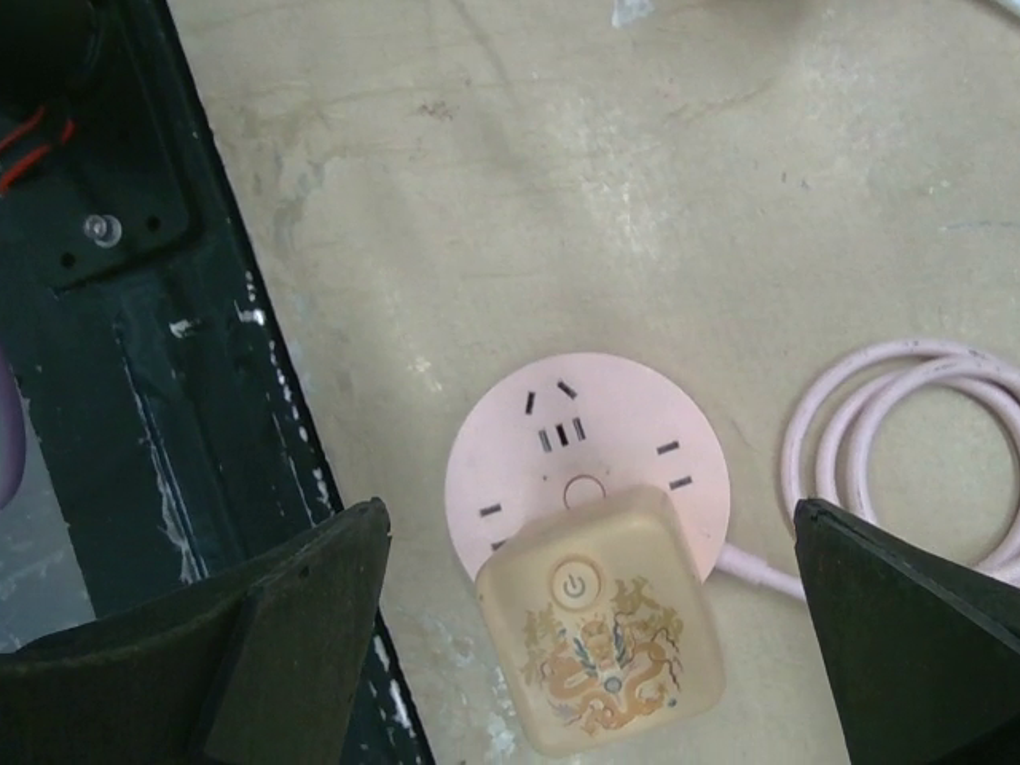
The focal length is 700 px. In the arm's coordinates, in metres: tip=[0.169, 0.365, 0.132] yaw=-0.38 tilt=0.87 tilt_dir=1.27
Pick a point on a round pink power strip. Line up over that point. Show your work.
Round pink power strip: pixel (585, 429)
Spot straight below the gripper: (618, 483)
Gap right in the image: about -0.012 m
Gap up in the image: about 0.018 m
Image right, in the arm's axes = (cos(yaw), sin(yaw)) = (cos(-0.38), sin(-0.38)) = (0.929, -0.371)
Image up, in the arm's axes = (-sin(yaw), cos(yaw)) = (0.371, 0.929)
Move = gap right * image right + gap up * image up = -0.012 * (0.929, -0.371) + 0.018 * (0.371, 0.929) = (-0.004, 0.021) m
Goal = tip + move = (0.169, 0.365) + (-0.004, 0.021) = (0.165, 0.386) m
Distance to move = sqrt((-0.004)^2 + 0.021^2) = 0.021 m
Lined up before moving (within 0.02 m)? 0.021 >= 0.02, so no
